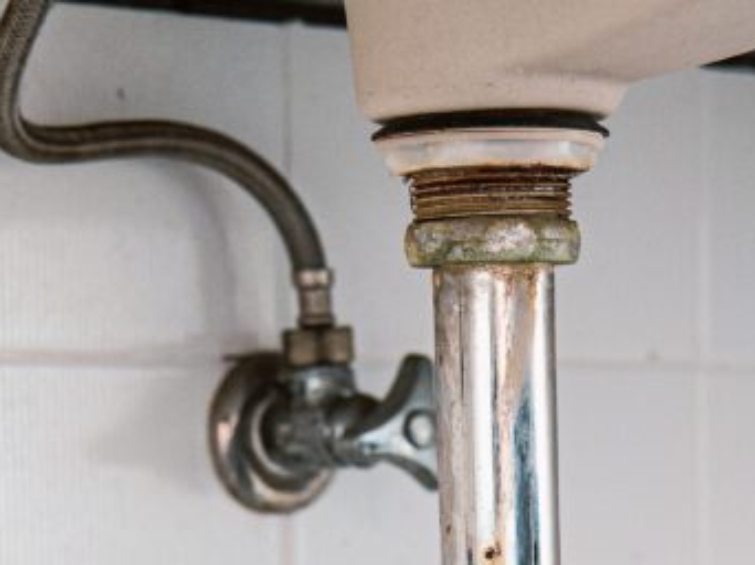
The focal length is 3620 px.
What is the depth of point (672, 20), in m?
0.867
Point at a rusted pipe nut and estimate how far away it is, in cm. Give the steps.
Pixel: (493, 241)
Opposite edges: (407, 243), (579, 239)
Apparent size = √((579 − 407)² + (243 − 239)²) = 172 px
True size ≈ 4.4 cm
Distance from the camera = focal length × true size ÷ apparent size = 3620 × 4.4 ÷ 172 = 92.6 cm
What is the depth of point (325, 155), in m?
1.138
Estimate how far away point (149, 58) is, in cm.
108.2
